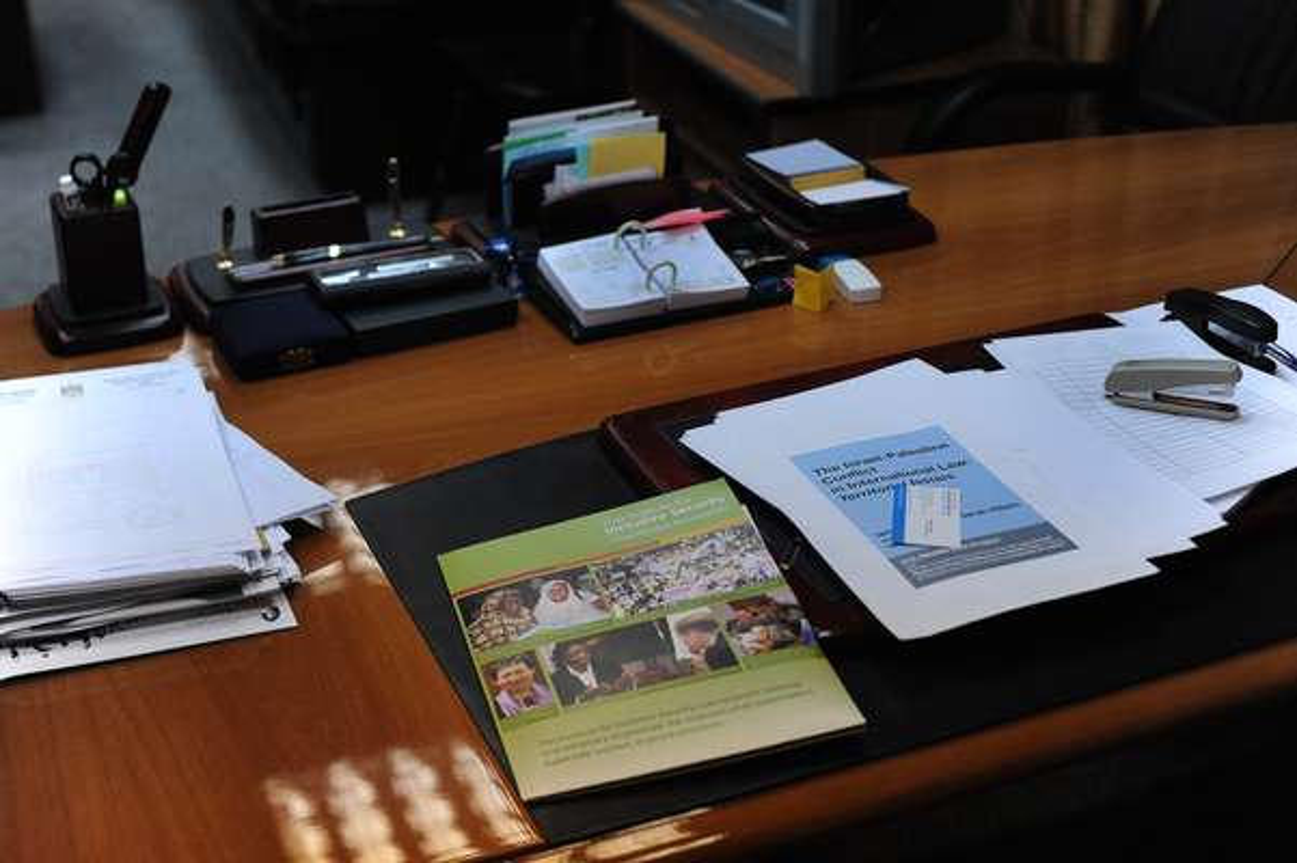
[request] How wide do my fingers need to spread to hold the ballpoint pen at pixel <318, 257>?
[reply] Looks like 1.3 centimeters.
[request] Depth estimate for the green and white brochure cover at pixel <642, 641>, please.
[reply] That's 137.8 centimeters.
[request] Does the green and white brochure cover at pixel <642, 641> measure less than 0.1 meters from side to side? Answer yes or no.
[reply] No.
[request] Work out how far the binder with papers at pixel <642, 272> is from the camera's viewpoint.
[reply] About 179.0 centimeters from the camera.
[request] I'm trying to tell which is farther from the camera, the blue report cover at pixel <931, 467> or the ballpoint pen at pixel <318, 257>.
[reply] Farther: the ballpoint pen
